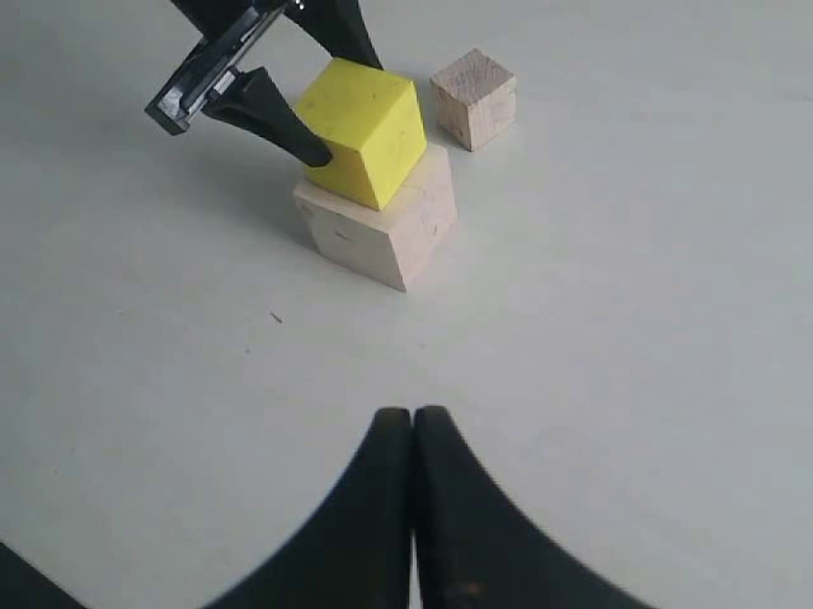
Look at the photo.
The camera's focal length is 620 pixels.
Prompt: How far is the yellow cube at <362, 108> from me, looking through this camera?
Response: roughly 37.7 centimeters

Prompt: How far is the small wood cube at <475, 89> from me, looking through this camera?
Response: roughly 49.4 centimeters

Prompt: narrower than 21 centimeters, the yellow cube at <362, 108>? True or false?
Response: true

Prompt: Teleop here, how wide is the small wood cube at <475, 89> so I can set the jaws?
Response: roughly 7.4 centimeters

Prompt: how far away is the yellow cube at <362, 108> from the small wood cube at <475, 89>
Response: roughly 15.0 centimeters

